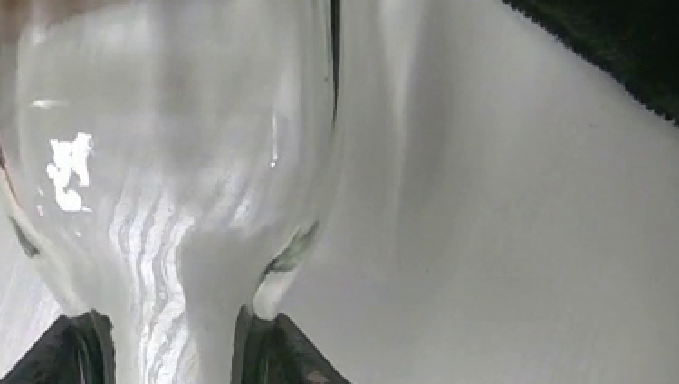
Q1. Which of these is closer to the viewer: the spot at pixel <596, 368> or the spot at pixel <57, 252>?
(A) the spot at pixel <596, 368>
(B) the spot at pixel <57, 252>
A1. B

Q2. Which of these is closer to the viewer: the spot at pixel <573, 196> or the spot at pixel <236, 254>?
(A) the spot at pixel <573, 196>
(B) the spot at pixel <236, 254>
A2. B

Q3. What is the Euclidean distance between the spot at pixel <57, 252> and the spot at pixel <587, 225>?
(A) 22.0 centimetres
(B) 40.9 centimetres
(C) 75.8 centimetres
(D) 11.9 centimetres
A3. D

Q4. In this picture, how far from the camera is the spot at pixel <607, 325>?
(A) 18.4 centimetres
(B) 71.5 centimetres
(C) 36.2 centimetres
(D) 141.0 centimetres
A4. A

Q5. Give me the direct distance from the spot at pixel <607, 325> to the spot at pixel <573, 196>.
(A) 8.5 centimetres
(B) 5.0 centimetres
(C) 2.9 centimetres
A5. C

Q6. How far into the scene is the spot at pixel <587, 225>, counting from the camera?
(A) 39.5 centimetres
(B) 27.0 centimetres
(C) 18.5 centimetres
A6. C

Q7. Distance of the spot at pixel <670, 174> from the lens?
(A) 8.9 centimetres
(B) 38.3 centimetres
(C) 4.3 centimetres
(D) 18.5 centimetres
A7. D

